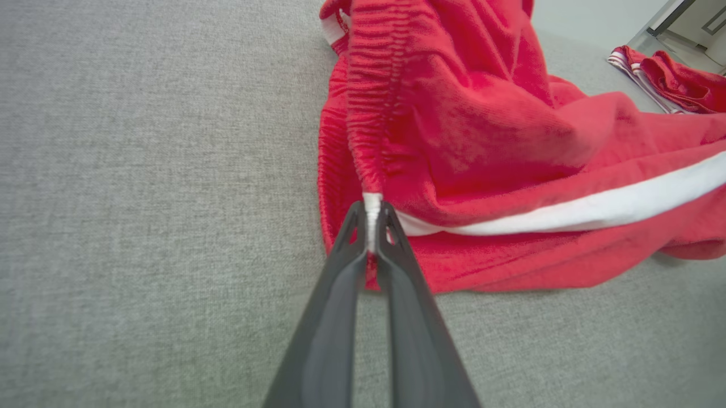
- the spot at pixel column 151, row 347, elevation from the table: 0 cm
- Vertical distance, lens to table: 11 cm
